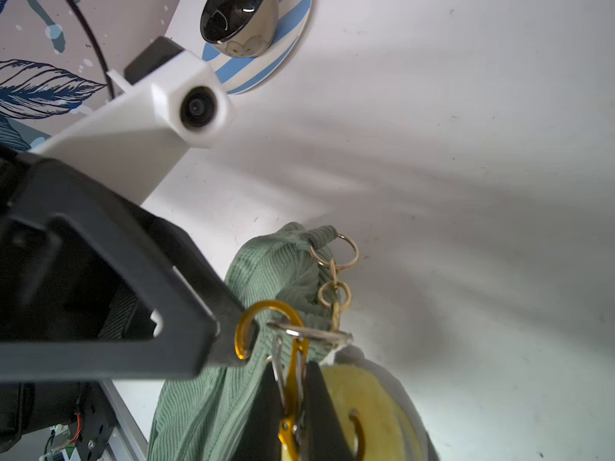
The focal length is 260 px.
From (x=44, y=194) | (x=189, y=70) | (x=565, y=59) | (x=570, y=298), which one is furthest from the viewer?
(x=565, y=59)

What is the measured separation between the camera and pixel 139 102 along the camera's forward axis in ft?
0.34

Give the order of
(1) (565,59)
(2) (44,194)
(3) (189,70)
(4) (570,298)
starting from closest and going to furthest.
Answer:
(2) (44,194), (3) (189,70), (4) (570,298), (1) (565,59)

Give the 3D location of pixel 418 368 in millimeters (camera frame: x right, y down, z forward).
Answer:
(82, 96, 201)

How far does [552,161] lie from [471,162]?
1.86 inches

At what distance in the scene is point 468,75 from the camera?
0.23 meters

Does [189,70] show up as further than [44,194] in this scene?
Yes

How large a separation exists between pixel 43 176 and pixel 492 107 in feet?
0.93

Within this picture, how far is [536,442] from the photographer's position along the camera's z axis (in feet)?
0.55

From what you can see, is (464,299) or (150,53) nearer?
(150,53)

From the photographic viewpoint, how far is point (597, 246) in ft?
0.58

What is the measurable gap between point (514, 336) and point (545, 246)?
0.06 metres

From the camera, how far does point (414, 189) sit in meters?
0.23

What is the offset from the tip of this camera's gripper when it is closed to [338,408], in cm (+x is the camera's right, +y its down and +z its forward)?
(1.6, 0.8, -0.4)

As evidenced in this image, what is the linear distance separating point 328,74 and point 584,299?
0.940 feet

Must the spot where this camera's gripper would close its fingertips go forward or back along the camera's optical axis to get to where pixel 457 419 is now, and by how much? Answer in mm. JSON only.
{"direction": "forward", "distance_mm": 90}

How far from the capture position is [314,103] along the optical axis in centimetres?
30.1

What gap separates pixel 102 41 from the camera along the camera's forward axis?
47.8 cm

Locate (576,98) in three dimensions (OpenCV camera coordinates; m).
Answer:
(0.191, -0.089, 0.198)

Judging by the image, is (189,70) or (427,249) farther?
(427,249)

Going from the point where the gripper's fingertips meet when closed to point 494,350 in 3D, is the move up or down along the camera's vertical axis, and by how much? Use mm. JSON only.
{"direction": "down", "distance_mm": 26}

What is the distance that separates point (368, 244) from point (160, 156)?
17.8 centimetres

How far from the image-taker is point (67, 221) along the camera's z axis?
0.247ft

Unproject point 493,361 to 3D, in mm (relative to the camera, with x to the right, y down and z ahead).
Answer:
(124, 82, 184)

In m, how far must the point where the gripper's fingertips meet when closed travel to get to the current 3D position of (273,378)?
0.01

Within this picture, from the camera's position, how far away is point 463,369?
190 mm

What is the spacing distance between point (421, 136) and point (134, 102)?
222 millimetres
